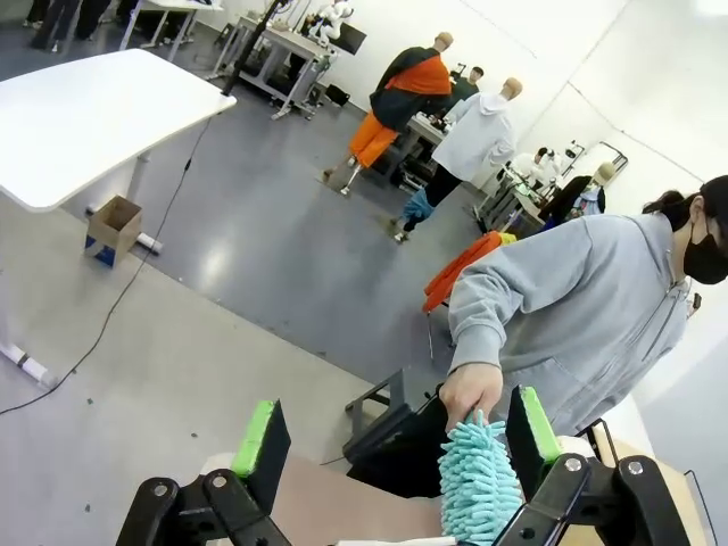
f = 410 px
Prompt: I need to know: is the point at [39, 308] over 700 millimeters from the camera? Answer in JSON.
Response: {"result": true}

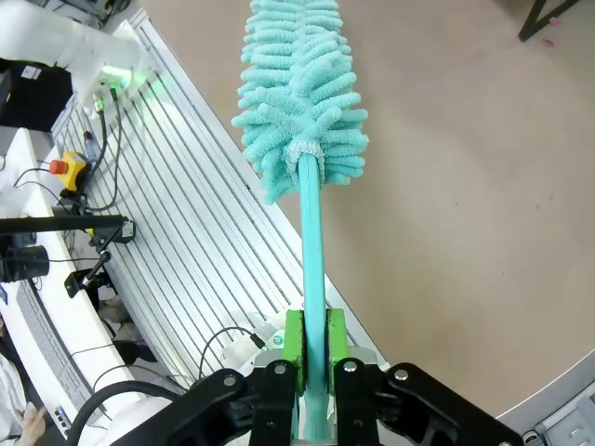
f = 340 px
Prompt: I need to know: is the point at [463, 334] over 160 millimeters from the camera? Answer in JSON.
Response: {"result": true}

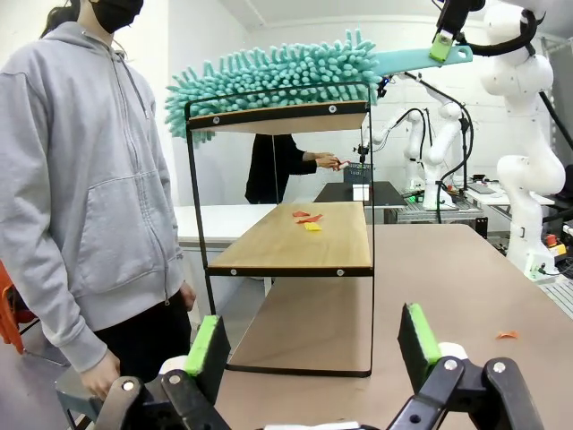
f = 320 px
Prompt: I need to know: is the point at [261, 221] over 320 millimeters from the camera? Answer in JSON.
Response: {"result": true}

